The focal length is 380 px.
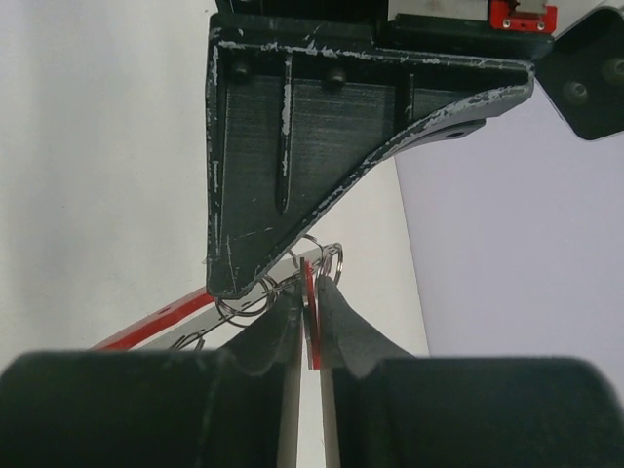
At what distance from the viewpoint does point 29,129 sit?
10.62 inches

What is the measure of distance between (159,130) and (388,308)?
454 millimetres

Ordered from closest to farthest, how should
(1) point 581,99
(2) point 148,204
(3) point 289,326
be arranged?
(3) point 289,326 → (1) point 581,99 → (2) point 148,204

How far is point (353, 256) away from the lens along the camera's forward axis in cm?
58.2

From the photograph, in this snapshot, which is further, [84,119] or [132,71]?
[132,71]

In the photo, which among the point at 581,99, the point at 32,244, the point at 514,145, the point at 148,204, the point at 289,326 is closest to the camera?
the point at 289,326

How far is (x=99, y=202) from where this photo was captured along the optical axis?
0.300m

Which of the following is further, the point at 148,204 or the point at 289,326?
the point at 148,204

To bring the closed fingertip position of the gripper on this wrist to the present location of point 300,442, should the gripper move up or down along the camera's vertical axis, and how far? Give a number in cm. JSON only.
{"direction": "down", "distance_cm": 21.3}

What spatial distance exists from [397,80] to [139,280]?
27.3 centimetres

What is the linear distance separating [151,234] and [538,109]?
0.614 meters

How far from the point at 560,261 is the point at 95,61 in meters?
0.675

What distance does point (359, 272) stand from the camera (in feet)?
1.928

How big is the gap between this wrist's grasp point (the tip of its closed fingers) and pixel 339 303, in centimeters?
3.9

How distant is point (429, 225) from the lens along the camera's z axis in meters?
0.740

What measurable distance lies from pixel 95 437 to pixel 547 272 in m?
0.714

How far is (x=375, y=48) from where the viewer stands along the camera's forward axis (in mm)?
111

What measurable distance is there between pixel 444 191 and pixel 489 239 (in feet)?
0.397

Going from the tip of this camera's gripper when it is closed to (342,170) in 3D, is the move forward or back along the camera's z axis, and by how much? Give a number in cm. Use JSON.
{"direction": "back", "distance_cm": 2.5}

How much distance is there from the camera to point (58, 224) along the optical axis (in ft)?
0.900

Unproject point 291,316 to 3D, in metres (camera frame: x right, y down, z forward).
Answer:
(-0.006, 0.022, 0.108)

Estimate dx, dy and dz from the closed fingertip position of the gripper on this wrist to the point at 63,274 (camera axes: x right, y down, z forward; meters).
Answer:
(-0.179, 0.008, 0.123)

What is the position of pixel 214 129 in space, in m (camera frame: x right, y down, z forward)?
(-0.030, -0.034, 0.116)

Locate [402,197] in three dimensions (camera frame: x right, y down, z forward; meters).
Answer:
(0.179, -0.084, 0.766)

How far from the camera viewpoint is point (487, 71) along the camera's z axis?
0.374ft

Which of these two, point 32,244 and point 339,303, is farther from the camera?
point 32,244

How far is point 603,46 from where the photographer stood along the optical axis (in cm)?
12.7
